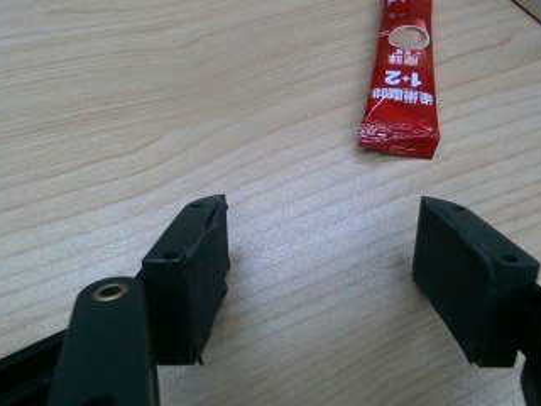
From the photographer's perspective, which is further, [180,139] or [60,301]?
[180,139]

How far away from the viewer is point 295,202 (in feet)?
0.399

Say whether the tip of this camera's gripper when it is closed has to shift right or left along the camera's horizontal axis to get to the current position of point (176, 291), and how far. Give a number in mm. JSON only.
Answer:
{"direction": "left", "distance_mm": 32}

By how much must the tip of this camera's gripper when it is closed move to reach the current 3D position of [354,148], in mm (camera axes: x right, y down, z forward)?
(15, -28, 19)

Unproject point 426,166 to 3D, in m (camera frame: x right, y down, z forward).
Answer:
(0.055, -0.013, 0.127)

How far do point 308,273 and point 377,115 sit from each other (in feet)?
0.204

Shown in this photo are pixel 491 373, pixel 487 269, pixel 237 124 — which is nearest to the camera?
pixel 487 269

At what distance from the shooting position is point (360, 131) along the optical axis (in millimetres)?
128

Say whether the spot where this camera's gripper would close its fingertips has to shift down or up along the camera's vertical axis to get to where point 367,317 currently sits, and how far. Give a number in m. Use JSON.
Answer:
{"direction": "down", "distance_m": 0.024}

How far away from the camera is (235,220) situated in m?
0.119

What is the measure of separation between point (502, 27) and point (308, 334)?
16.5 cm

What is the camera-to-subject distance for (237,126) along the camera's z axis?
0.139m

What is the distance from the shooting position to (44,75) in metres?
0.155

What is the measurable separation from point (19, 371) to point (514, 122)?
16.4cm

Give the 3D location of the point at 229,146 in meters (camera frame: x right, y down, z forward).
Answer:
(-0.015, -0.020, 0.134)

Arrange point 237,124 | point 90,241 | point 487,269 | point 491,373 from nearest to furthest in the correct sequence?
point 487,269 → point 491,373 → point 90,241 → point 237,124

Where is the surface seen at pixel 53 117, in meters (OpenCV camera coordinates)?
(-0.083, -0.033, 0.143)

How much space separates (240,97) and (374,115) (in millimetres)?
53

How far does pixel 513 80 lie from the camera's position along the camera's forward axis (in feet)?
0.481

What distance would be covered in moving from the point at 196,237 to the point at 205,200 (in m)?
0.018

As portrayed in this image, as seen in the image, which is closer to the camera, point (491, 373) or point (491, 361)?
point (491, 361)

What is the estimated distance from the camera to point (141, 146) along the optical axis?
0.443 feet

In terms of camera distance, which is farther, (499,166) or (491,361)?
(499,166)

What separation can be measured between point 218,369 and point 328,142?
0.083 metres

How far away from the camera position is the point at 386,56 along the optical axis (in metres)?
0.146

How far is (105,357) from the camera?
2.08 inches

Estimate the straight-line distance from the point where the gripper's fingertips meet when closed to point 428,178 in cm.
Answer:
4.4
